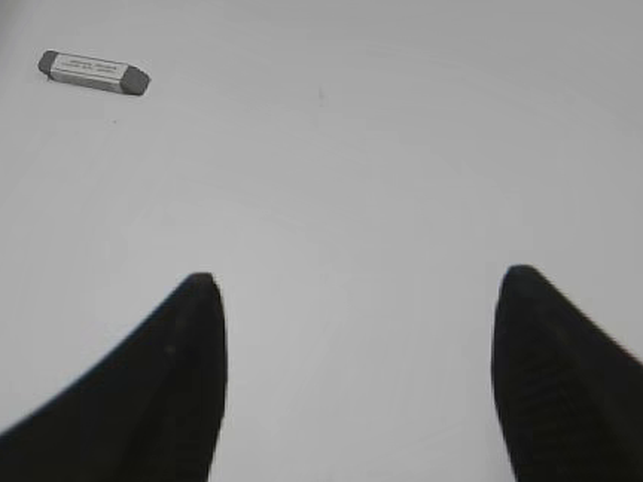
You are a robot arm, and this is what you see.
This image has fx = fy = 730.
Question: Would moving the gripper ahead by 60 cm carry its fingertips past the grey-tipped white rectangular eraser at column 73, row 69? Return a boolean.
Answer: True

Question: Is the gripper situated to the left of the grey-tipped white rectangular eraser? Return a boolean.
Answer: False

